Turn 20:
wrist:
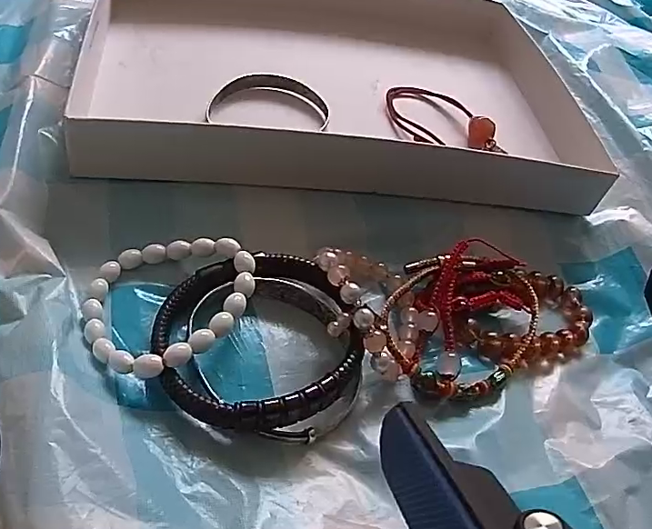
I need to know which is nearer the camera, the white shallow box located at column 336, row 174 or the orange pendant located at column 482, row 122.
The white shallow box
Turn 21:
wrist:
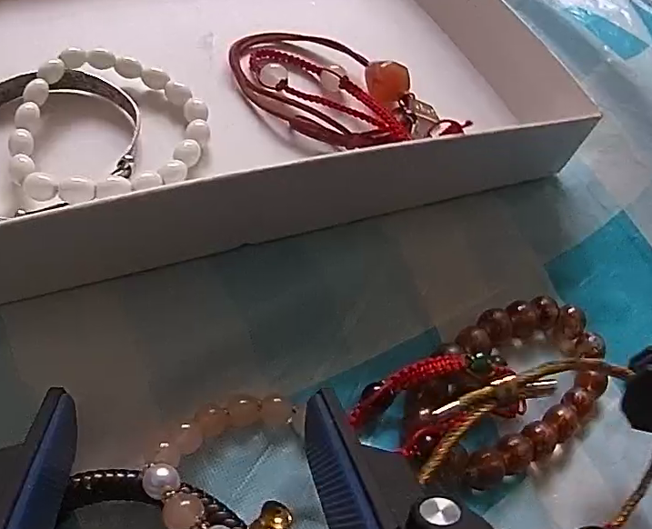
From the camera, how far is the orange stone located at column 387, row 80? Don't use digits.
Twenty centimetres
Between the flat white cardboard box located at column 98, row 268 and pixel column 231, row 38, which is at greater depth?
Pixel column 231, row 38
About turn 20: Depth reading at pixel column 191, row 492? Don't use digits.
Sixteen centimetres
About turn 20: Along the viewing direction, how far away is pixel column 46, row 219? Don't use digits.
Twenty-two centimetres
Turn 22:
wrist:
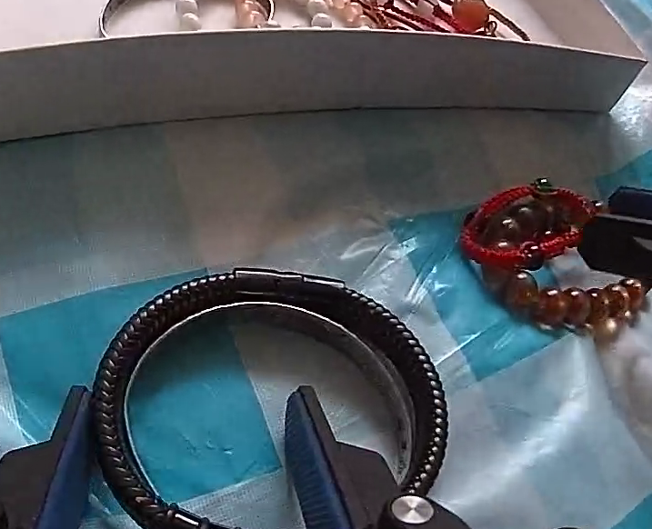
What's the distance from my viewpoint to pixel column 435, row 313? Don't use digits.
Sixteen centimetres
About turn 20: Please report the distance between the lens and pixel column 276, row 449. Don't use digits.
Nineteen centimetres
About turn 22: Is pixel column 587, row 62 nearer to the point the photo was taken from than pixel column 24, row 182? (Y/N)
N
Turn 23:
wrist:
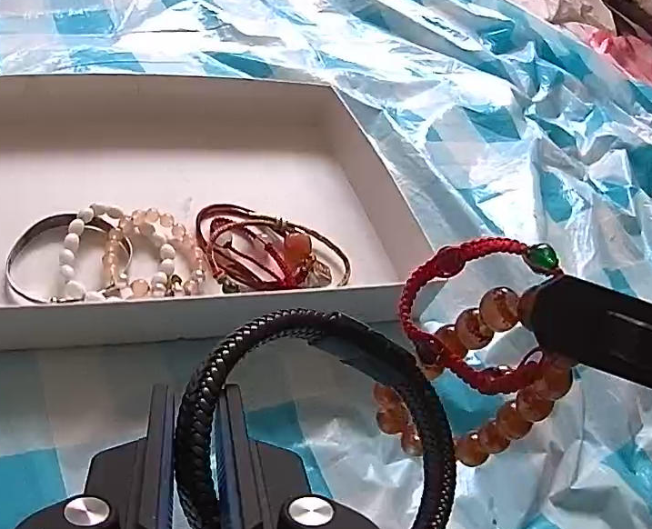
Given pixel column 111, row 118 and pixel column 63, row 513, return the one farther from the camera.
Pixel column 111, row 118
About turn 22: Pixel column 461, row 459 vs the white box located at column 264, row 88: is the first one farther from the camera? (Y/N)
N
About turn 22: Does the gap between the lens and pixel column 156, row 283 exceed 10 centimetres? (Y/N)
Y
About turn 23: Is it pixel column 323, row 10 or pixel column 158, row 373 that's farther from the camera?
Pixel column 323, row 10
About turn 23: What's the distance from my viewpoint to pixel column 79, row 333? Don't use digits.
Twenty-three centimetres
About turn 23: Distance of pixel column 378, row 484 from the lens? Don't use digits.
Twenty-five centimetres
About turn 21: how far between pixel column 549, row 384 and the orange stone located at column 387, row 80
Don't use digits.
Twelve centimetres
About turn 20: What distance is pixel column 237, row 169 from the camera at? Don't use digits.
Twenty-four centimetres
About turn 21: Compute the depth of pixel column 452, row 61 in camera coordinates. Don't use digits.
Twenty-four centimetres
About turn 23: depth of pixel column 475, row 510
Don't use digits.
Twenty-five centimetres
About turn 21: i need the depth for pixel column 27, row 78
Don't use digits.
Sixteen centimetres
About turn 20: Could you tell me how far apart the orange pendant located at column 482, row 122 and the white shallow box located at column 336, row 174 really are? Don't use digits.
Eleven centimetres
